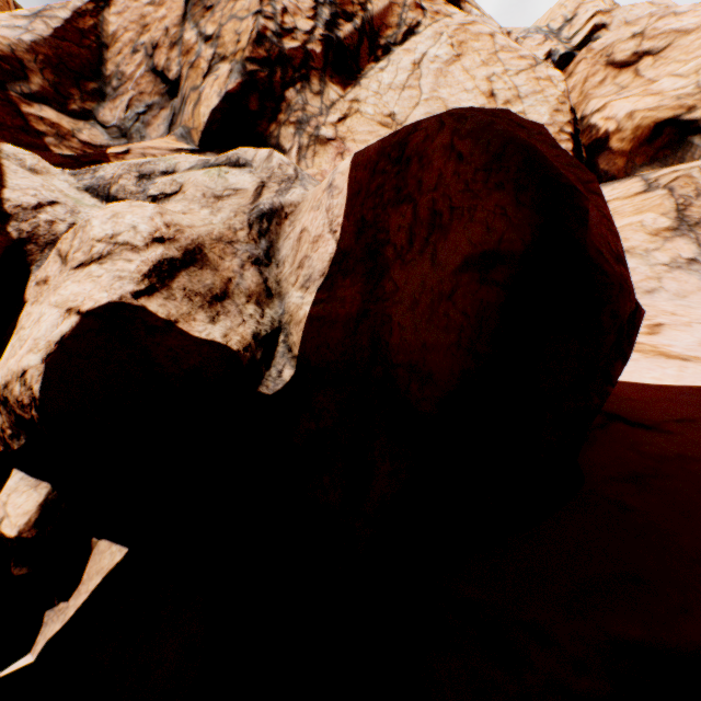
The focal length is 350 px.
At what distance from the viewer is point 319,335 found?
404 centimetres

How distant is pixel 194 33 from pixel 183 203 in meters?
16.0

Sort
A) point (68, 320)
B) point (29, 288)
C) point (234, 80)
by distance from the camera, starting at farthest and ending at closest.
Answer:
1. point (234, 80)
2. point (29, 288)
3. point (68, 320)

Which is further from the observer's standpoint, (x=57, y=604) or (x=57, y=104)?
(x=57, y=104)

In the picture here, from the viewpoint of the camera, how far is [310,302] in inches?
172

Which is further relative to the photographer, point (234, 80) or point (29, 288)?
point (234, 80)

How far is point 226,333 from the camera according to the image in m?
4.25

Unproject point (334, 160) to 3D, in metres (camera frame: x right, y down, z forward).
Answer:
(-0.60, -7.19, 13.27)

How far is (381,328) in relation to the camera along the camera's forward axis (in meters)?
3.28

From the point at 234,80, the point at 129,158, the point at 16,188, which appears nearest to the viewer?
the point at 16,188

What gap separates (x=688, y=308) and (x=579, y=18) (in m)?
21.6

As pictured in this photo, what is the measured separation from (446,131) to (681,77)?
16.4 metres

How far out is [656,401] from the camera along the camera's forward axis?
412cm

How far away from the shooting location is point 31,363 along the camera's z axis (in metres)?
3.50

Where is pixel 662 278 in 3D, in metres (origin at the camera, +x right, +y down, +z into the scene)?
(7.22, -1.66, 8.12)

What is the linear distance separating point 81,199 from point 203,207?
4.20 m

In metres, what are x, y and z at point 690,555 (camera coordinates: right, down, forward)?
(2.44, 1.48, 2.52)

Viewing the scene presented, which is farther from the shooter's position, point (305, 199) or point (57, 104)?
point (57, 104)

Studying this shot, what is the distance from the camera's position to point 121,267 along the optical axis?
3820mm

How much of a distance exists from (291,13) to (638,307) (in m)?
18.4

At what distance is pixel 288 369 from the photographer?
4.52 metres

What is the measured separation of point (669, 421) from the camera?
149 inches

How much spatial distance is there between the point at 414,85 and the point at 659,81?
9122mm
